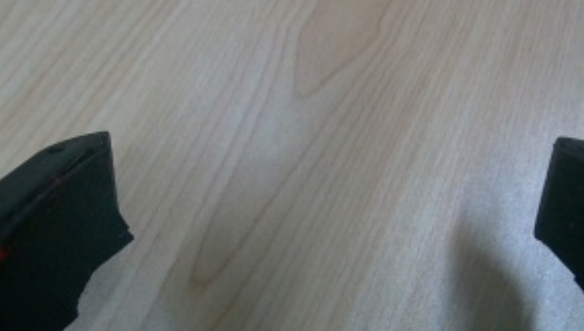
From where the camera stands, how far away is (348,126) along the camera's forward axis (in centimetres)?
12.5

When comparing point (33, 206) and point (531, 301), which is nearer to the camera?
point (33, 206)

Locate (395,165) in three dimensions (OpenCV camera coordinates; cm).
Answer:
(2.8, 0.0, 12.0)

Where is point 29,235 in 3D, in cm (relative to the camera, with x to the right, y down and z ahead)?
(-3.7, 1.0, 6.2)

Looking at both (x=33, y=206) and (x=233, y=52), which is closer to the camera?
(x=33, y=206)

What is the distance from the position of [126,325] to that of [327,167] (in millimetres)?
63

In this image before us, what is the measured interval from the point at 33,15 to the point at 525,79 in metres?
0.162

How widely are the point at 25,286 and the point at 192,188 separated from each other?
0.060 meters

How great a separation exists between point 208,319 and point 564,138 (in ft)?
0.278

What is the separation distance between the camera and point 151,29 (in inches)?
5.70

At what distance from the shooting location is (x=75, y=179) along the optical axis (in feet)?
0.238

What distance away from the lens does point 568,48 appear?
0.432 ft

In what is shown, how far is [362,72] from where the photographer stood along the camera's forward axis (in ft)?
0.434

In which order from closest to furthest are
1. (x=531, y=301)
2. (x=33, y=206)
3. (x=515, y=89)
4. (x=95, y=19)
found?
(x=33, y=206), (x=531, y=301), (x=515, y=89), (x=95, y=19)

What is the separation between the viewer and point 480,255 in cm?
10.9

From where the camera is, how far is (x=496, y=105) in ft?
0.411

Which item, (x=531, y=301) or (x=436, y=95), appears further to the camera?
(x=436, y=95)

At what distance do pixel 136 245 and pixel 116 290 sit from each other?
0.038ft

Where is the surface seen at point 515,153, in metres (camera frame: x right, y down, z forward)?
(0.059, -0.003, 0.119)

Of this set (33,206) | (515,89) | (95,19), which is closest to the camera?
(33,206)

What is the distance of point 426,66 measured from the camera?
0.132 metres

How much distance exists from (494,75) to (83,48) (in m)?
0.129

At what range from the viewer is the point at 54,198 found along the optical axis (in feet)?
0.223
